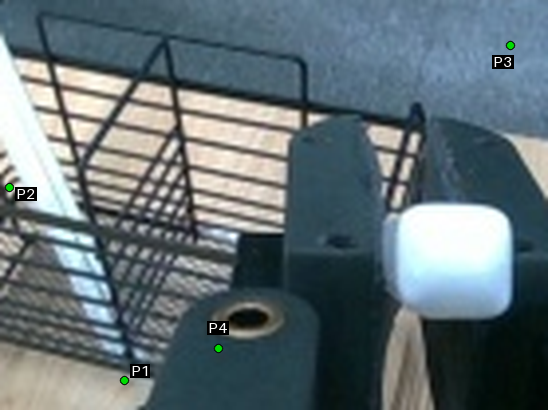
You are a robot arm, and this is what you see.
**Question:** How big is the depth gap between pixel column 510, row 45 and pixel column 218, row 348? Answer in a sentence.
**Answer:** Pixel column 510, row 45 is 141.8cm farther back.

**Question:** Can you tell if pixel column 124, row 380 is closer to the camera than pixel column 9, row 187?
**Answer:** yes

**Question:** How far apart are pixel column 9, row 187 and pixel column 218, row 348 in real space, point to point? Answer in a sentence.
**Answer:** My estimate is 43.8cm.

